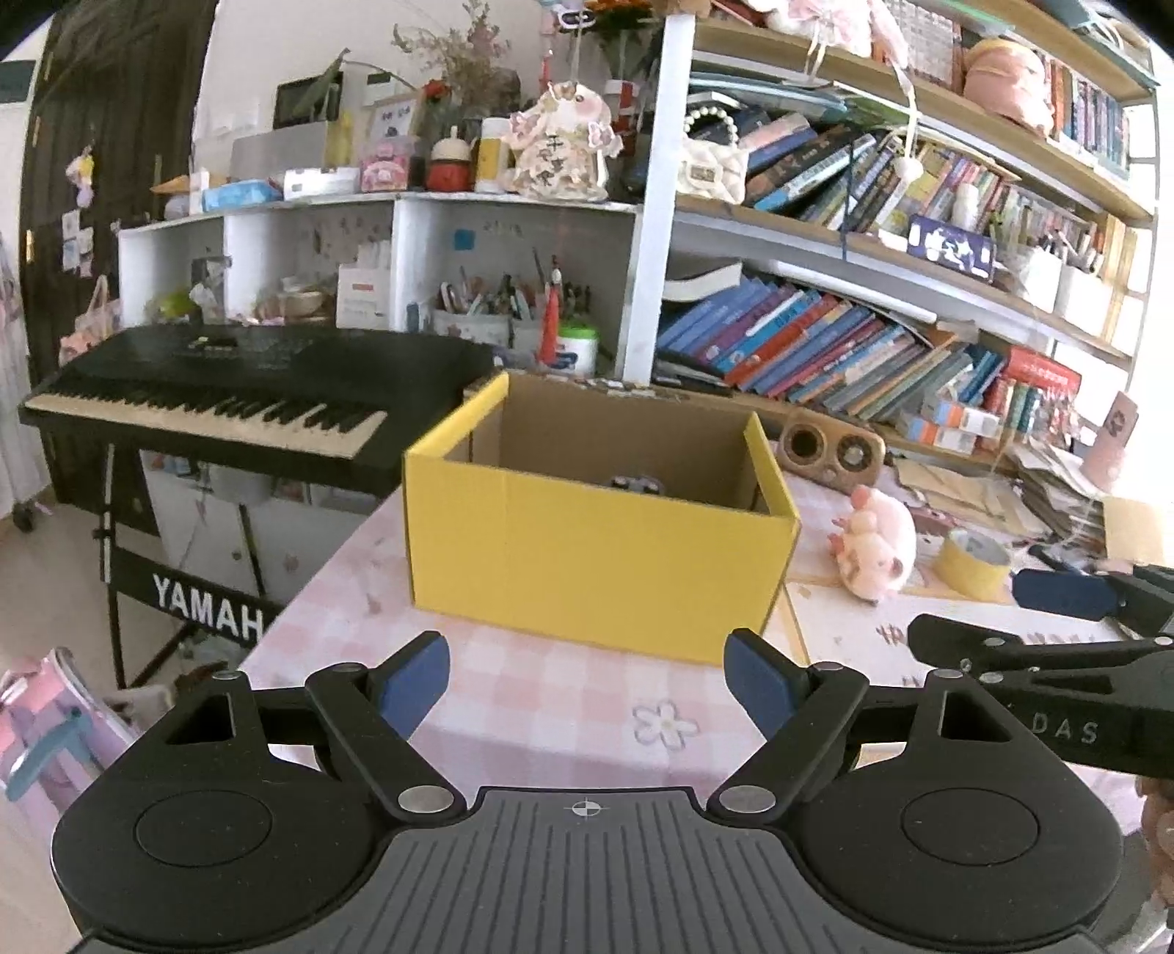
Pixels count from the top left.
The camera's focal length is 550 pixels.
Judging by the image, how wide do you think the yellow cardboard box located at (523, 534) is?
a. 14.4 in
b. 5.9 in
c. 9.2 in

c.

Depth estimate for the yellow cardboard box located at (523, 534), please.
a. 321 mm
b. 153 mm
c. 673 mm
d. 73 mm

a.

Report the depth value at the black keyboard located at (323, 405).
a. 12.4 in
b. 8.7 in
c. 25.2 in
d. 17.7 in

c.

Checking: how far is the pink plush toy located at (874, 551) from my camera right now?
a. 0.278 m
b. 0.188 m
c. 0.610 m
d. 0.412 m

d.

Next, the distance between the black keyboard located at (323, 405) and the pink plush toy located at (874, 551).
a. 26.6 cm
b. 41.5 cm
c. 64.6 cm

c.

